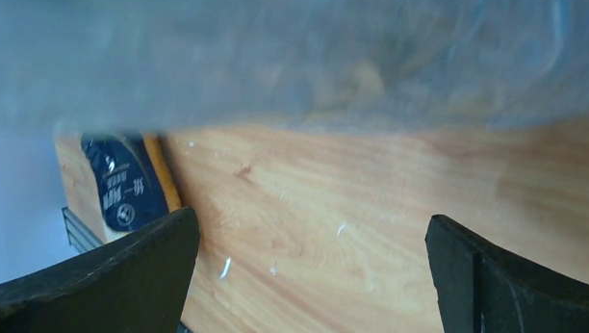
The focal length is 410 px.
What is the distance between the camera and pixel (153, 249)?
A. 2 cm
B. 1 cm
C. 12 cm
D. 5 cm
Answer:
C
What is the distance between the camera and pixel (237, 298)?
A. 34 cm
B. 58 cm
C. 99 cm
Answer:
A
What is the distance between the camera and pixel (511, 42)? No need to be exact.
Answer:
7 cm.
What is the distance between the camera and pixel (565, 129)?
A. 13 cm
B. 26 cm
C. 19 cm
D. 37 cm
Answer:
A
